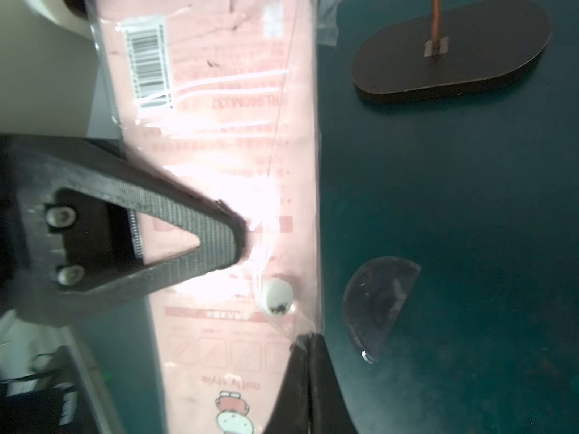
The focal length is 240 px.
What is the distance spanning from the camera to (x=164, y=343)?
0.115 meters

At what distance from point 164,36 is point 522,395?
0.306 m

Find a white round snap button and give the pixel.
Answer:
[276,297]

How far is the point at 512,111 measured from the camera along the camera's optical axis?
0.829 ft

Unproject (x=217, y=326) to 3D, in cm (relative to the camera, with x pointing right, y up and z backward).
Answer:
(-3.0, -4.4, -10.6)

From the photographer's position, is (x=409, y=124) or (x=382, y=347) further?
(x=409, y=124)

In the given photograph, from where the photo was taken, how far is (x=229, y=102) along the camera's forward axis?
0.088m

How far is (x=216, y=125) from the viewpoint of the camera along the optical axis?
0.090 metres

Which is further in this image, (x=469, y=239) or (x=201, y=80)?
(x=469, y=239)

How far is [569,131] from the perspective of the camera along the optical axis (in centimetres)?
22.4

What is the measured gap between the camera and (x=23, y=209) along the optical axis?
0.271ft

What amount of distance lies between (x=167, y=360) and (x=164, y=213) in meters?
0.070

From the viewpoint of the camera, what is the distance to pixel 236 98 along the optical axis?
88mm

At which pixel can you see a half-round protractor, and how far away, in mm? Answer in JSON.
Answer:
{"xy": [379, 304], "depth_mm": 245}

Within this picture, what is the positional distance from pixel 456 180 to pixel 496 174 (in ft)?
0.115

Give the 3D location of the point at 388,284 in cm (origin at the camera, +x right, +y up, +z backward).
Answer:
(10.3, -6.5, -24.8)

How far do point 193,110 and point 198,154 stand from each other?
0.047 feet

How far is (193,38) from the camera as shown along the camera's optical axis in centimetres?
8.7

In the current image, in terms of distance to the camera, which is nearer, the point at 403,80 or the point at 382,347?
the point at 382,347

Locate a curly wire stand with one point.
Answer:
[451, 48]
